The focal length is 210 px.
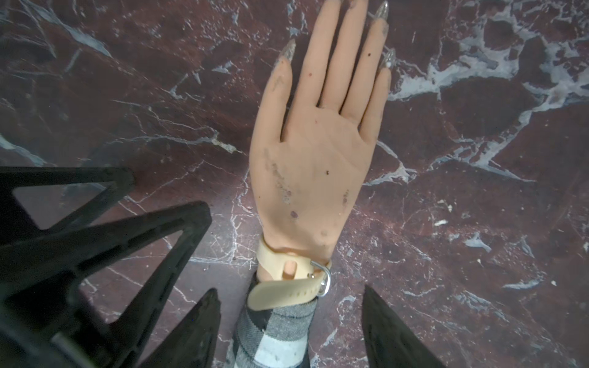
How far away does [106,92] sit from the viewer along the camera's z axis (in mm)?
165

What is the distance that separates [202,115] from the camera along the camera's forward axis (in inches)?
6.60

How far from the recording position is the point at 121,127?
169 mm

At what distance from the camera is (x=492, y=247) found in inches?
7.31

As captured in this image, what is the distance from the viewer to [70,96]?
0.542 feet

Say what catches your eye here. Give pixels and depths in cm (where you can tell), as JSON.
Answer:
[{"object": "buckle", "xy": [326, 280]}, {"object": "worktop", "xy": [478, 223], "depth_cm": 18.2}, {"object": "checked sleeve", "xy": [274, 337], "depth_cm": 14.1}, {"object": "watch", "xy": [286, 295], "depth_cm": 12.9}]

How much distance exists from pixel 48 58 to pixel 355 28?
0.767 ft

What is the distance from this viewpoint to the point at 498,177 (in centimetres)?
17.6

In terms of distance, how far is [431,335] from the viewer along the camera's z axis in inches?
7.83

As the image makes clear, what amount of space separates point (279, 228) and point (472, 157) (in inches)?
6.76

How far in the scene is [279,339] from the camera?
0.463ft

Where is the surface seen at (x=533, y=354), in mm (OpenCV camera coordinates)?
(239, 158, 202)

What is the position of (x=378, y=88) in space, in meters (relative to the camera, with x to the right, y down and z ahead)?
(0.064, -0.062, 0.148)

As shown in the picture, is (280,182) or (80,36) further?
(80,36)

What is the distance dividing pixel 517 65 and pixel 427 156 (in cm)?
9.3

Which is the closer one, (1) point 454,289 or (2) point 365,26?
(2) point 365,26

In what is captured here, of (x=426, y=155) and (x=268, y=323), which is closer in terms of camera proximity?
(x=268, y=323)

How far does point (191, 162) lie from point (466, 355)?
311 mm
